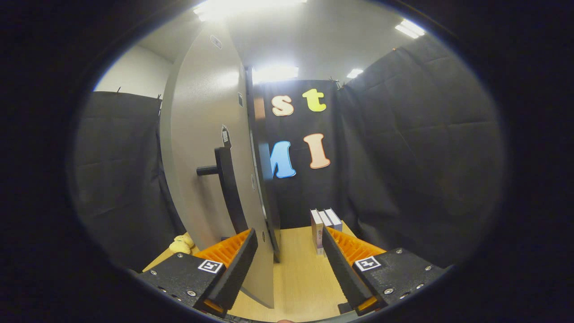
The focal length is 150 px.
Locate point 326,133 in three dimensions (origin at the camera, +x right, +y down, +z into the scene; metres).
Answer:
(0.287, -0.312, 1.126)

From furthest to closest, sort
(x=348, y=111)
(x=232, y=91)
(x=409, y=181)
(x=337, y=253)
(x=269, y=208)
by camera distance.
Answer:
1. (x=348, y=111)
2. (x=409, y=181)
3. (x=269, y=208)
4. (x=232, y=91)
5. (x=337, y=253)

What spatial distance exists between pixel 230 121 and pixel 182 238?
33.01 inches

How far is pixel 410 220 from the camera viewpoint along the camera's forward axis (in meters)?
0.577

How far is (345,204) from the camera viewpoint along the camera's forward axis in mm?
1101

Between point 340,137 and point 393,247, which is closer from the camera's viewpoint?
point 393,247

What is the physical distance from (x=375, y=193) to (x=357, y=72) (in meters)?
2.833

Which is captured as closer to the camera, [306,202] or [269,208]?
[269,208]

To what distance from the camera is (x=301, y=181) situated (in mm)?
1139

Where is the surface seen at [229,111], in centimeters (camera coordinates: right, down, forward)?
(-12.1, -12.7, 25.4)

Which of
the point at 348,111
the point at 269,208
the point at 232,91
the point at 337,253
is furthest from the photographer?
the point at 348,111

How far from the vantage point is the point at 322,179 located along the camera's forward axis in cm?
112.2

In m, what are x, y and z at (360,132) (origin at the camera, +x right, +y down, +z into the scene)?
(0.511, -0.294, 0.969)

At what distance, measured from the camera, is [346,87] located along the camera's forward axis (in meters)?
1.027

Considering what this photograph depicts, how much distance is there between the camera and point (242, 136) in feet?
1.105

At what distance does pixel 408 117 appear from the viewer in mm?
572

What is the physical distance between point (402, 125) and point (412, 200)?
1.602 feet

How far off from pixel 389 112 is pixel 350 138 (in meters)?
0.403

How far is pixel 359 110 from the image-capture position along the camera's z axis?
93.8 cm

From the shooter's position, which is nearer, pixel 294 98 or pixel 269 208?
pixel 269 208

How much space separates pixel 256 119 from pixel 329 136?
32.59 inches

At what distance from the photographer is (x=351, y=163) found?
1.042 m

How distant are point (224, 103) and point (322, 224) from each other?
50.7cm
